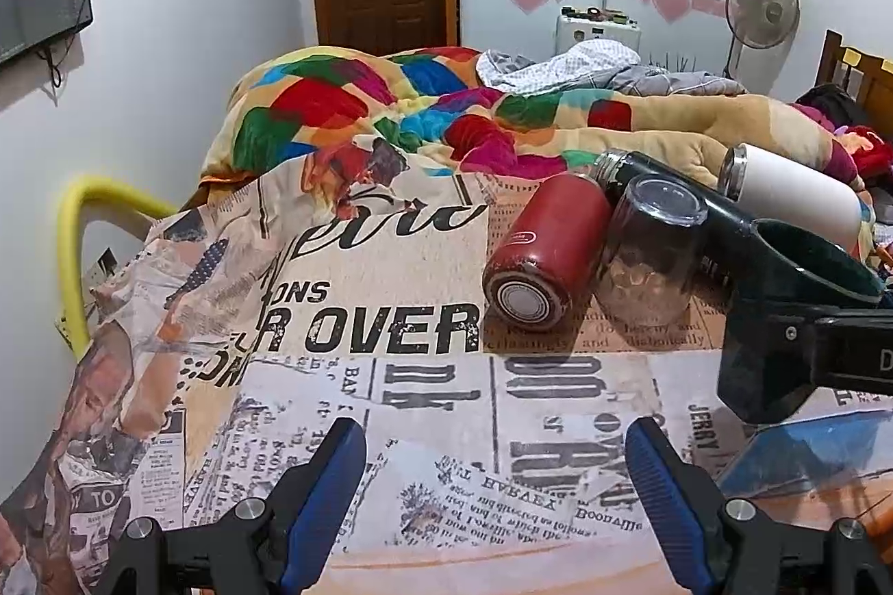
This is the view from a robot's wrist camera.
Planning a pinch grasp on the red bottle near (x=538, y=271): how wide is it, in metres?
0.058 metres
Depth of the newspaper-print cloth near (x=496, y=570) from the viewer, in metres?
0.174 metres
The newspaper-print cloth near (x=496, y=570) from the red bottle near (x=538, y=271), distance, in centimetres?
15.7 centimetres
